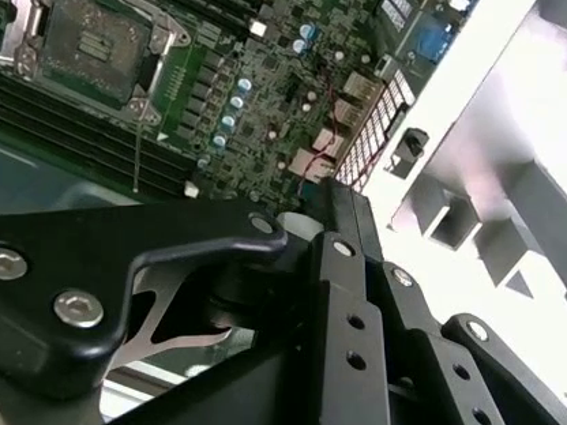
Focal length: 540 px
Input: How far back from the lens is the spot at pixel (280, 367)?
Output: Approx. 0.082 meters
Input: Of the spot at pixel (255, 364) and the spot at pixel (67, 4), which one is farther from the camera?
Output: The spot at pixel (67, 4)
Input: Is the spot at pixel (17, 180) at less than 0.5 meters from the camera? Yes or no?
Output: Yes
